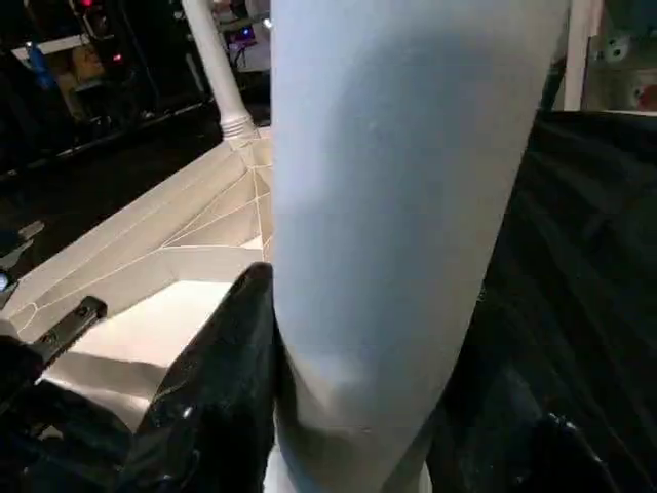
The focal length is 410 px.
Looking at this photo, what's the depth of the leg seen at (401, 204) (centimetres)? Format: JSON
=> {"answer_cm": 5.1}
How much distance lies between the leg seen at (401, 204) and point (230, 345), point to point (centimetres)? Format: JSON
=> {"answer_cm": 3.2}
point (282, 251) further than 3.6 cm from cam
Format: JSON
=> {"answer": true}
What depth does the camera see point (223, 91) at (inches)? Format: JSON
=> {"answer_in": 20.4}
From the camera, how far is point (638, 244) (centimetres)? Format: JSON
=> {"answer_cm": 25.7}
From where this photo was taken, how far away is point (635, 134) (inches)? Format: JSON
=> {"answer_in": 15.4}
